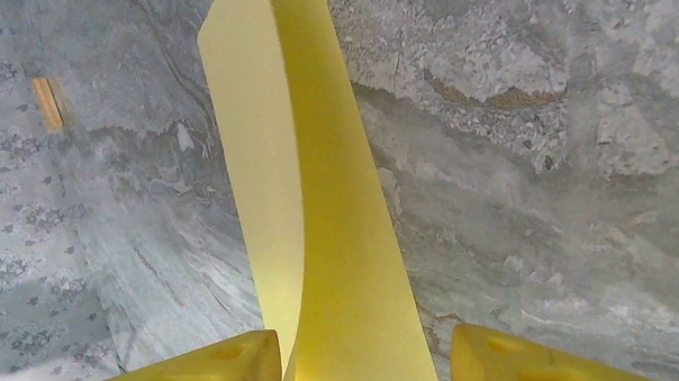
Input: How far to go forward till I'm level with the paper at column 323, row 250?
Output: around 8.4cm
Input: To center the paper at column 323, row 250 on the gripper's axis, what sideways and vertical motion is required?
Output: left 1.7cm / down 3.1cm
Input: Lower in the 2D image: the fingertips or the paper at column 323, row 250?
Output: the fingertips
